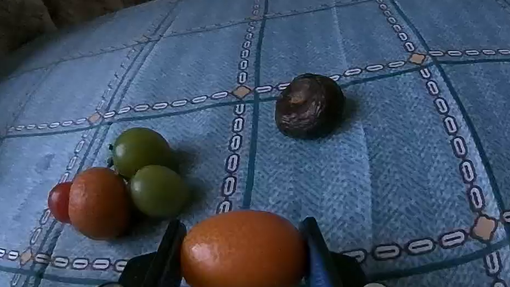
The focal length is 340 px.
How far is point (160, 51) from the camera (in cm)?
31.7
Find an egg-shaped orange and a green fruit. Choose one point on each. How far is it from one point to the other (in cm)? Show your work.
Egg-shaped orange: pixel (240, 258), depth ~ 9.4 cm
Green fruit: pixel (158, 191), depth ~ 16.3 cm
Offset across the image ~ 4.2 cm
Depth offset = 16.3 - 9.4 = 6.9 cm
Distance = sqrt(offset across the image**2 + depth offset**2) = sqrt(4.2**2 + 6.9**2) = 8.1 cm
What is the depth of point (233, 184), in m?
0.181
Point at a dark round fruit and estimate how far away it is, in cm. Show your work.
Position in the image: (311, 102)
Edge pixels: (275, 106), (344, 106)
Apparent size = 344 - 275 = 69 px
Real size ~ 4.0 cm
Distance from the camera = focal length * real size / apparent size = 340 * 4.0 / 69 = 19.7 cm
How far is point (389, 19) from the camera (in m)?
0.258
